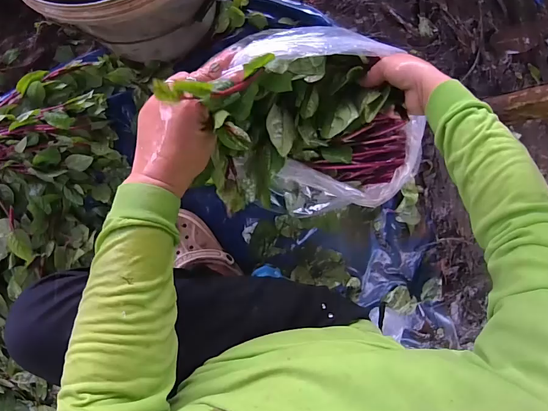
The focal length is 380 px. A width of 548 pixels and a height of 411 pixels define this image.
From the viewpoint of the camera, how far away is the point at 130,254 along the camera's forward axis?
0.300 m

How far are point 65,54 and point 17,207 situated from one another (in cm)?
36.9

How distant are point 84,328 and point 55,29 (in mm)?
718

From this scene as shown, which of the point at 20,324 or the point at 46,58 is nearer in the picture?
the point at 20,324

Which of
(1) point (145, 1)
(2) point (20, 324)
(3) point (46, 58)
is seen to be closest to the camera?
(2) point (20, 324)

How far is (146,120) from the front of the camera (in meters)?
0.346

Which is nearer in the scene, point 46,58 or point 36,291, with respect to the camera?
point 36,291

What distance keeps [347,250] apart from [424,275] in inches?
8.52

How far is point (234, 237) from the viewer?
2.500 ft

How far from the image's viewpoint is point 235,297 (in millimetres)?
418

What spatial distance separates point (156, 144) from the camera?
13.11 inches

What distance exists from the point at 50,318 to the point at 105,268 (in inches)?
4.01

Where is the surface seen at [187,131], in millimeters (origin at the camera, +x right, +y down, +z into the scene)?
(-76, -67, 327)

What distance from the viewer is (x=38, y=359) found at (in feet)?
1.020

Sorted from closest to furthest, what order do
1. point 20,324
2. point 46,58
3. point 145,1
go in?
point 20,324 → point 145,1 → point 46,58

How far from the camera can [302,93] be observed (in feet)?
1.529

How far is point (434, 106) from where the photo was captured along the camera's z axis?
41.5cm

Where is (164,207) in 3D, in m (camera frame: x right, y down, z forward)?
(-0.098, 0.002, 0.325)

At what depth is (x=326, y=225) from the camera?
31.10 inches

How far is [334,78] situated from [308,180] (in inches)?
5.63

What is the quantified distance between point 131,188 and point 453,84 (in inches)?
14.85

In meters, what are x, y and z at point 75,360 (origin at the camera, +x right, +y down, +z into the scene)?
(-0.161, 0.131, 0.261)
